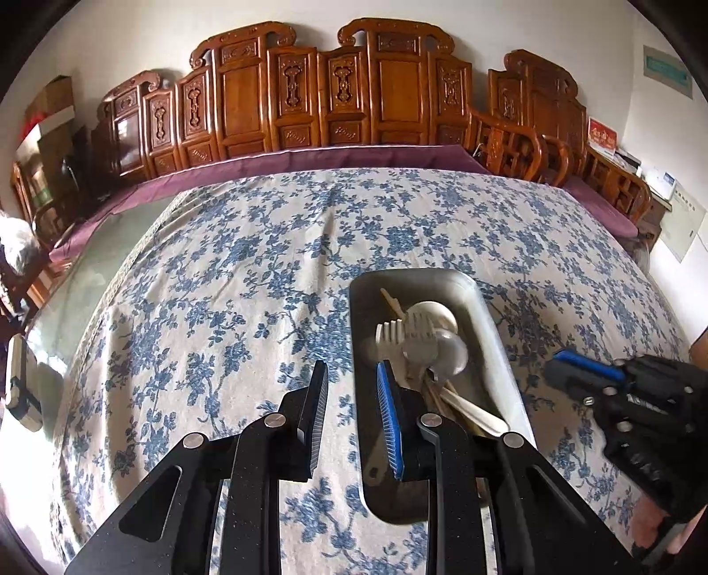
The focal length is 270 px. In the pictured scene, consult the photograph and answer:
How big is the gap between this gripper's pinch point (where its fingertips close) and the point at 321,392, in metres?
0.032

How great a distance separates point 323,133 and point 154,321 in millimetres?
1069

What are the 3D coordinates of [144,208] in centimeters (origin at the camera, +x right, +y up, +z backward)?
(-54.1, 24.0, -51.8)

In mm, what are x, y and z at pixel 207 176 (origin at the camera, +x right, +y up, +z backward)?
(-588, 500, -897)

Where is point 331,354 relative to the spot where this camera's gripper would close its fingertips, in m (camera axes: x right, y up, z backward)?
(-0.021, -0.016, -0.124)

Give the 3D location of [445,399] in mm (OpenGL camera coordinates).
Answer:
(73, -78, -198)

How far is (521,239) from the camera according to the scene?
1.264ft

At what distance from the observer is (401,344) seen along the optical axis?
0.212 metres

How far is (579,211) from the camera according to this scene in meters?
0.493

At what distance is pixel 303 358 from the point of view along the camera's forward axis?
0.822 feet

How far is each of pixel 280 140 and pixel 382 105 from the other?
18.78 inches

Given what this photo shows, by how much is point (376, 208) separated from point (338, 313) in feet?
0.753

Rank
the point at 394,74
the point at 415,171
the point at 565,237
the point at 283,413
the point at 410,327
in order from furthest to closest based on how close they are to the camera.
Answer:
the point at 394,74
the point at 415,171
the point at 565,237
the point at 410,327
the point at 283,413

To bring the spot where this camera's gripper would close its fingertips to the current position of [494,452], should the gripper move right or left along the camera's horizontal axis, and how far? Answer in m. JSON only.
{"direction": "right", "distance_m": 0.042}

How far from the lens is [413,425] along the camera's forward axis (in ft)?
0.259

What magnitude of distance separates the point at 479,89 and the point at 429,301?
1.322 m

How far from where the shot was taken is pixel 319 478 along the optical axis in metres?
0.178

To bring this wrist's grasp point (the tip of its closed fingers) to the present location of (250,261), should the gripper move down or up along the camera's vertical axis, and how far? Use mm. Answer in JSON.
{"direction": "up", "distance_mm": 89}

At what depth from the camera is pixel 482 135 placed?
2.973 feet

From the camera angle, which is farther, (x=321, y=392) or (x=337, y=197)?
(x=337, y=197)

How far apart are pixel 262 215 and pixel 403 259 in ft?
0.839

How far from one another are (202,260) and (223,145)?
1.006 m

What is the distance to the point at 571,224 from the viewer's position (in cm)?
44.2

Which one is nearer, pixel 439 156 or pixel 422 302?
pixel 422 302

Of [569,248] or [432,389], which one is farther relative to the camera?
[569,248]

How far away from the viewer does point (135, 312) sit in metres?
0.285

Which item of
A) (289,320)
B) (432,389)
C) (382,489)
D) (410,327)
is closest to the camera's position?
(382,489)
